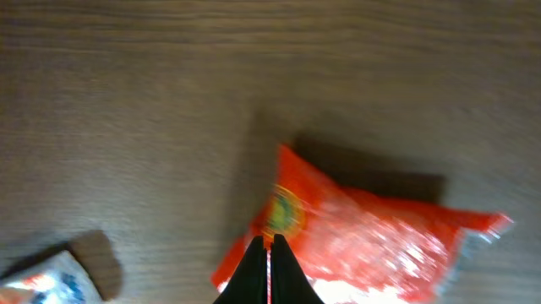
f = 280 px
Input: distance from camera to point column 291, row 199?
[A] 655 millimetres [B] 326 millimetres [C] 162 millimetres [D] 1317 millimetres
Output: [C] 162 millimetres
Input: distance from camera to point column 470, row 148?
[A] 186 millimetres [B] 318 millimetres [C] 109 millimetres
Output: [A] 186 millimetres
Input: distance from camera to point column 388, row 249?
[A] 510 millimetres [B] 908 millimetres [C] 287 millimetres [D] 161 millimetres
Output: [D] 161 millimetres
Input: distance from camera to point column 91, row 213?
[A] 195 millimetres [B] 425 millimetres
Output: [A] 195 millimetres
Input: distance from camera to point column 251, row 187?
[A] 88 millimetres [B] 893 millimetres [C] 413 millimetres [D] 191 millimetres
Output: [D] 191 millimetres
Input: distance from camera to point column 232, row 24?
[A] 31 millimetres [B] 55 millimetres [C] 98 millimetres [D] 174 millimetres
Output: [D] 174 millimetres
